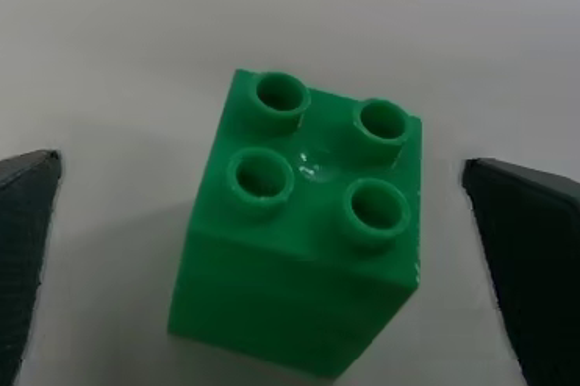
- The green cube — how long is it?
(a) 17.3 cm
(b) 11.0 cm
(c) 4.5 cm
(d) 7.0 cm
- c
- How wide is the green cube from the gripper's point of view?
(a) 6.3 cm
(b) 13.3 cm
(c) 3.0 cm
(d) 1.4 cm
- c
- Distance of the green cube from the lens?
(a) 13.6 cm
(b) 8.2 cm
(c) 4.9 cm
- b
